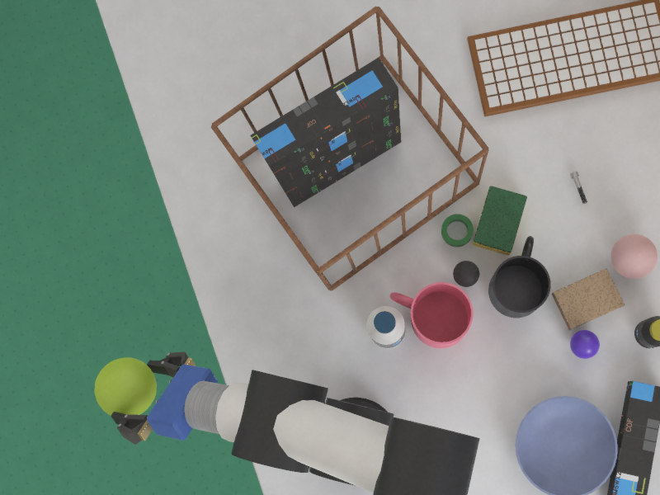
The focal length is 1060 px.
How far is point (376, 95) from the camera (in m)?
1.375
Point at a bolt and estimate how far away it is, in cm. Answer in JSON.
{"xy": [578, 186], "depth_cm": 161.6}
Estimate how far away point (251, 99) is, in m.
1.462
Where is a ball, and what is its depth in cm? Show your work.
Location: (466, 273)
Opposite edges: (453, 273), (478, 273)
Size in pixels = 478 − 453 = 25 px
Actual size ≈ 3.8 cm
Distance from the camera = focal length × actual size ÷ size in pixels = 1060 × 3.8 ÷ 25 = 161.1 cm
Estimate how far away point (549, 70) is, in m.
1.639
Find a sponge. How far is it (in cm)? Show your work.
Location: (500, 220)
Opposite edges: (491, 250), (508, 191)
Size in pixels = √((508 − 491)² + (250 − 191)²) = 61 px
Actual size ≈ 9.4 cm
Distance from the camera = focal length × actual size ÷ size in pixels = 1060 × 9.4 ÷ 61 = 163.3 cm
